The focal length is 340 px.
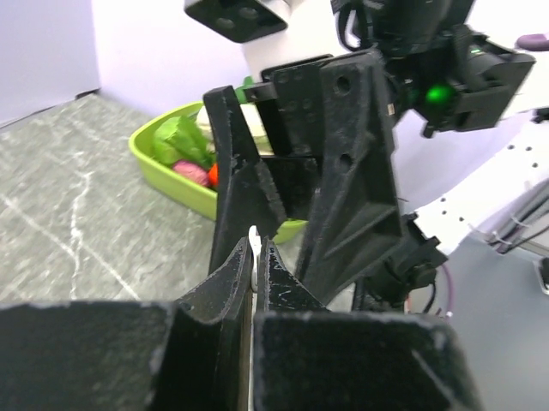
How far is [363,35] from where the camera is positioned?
0.637 feet

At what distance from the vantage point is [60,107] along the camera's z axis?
0.731 meters

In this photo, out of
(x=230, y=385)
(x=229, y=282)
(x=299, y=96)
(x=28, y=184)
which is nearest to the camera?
(x=230, y=385)

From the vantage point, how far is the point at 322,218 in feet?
0.497

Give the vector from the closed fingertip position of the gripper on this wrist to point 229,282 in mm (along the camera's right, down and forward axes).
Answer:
(-7, 4, -54)

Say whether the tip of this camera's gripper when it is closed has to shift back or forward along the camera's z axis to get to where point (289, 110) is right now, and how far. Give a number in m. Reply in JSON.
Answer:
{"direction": "forward", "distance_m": 0.033}

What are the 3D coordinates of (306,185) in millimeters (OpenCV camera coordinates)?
(21, -14, 211)

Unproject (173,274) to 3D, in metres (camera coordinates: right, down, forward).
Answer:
(-0.146, 0.098, 0.492)

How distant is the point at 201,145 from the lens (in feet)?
1.791

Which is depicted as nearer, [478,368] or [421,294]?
[478,368]

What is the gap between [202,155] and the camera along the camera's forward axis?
21.92 inches

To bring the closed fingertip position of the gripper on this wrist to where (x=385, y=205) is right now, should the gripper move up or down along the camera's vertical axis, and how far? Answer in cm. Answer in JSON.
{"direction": "up", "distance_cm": 1.9}

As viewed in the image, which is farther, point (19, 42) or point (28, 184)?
point (19, 42)

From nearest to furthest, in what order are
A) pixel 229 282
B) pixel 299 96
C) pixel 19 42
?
pixel 229 282
pixel 299 96
pixel 19 42

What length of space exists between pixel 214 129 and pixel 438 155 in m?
0.626

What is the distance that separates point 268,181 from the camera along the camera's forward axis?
0.219m

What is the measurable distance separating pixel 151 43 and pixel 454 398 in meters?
0.847

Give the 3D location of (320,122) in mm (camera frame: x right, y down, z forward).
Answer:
(25, -45, 177)

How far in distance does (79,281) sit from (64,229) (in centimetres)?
10.2

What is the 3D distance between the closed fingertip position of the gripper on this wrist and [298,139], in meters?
0.073

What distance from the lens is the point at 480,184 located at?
42.4 centimetres

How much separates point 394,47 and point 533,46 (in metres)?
0.158

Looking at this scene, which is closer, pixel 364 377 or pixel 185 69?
pixel 364 377

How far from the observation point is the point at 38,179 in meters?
0.564

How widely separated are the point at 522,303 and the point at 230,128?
0.689 m

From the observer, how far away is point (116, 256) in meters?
0.491

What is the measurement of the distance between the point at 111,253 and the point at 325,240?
1.419 ft
